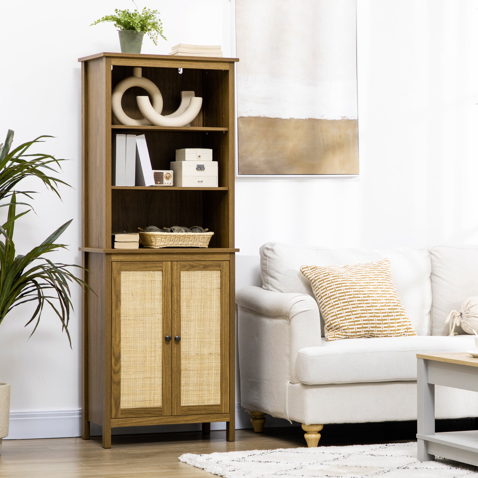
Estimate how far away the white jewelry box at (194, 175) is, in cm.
660.4
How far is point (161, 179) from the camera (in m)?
6.572
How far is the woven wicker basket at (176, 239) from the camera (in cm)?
650.8
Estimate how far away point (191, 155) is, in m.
6.654
